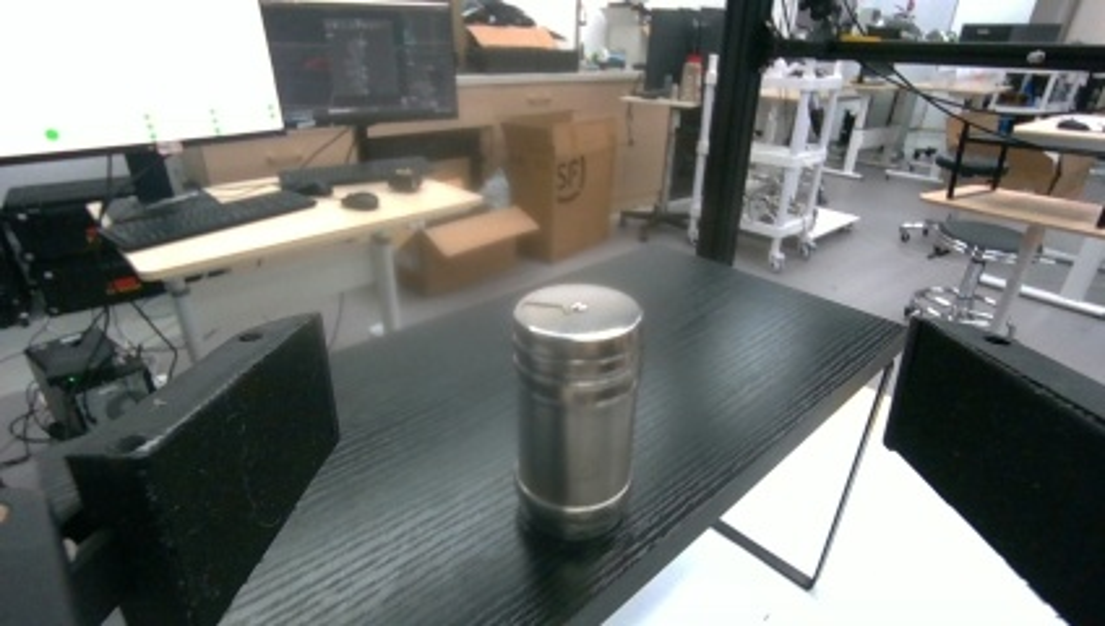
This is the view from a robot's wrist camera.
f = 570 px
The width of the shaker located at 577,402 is 4 cm.
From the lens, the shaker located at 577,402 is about 17 cm away.
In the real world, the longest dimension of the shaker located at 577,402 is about 9 cm.
